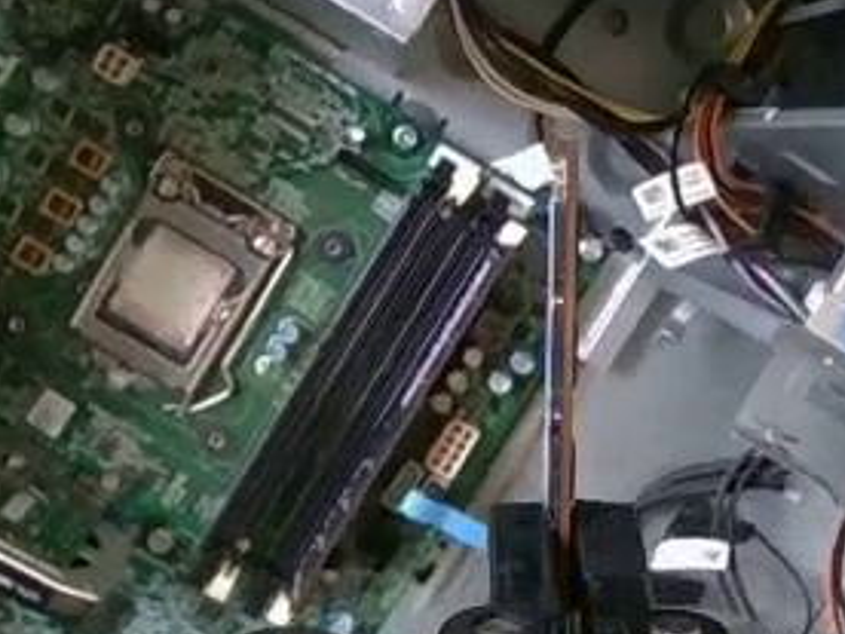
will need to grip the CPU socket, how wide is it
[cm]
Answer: 4.9
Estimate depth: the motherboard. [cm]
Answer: 39.8
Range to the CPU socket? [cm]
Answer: 39.2
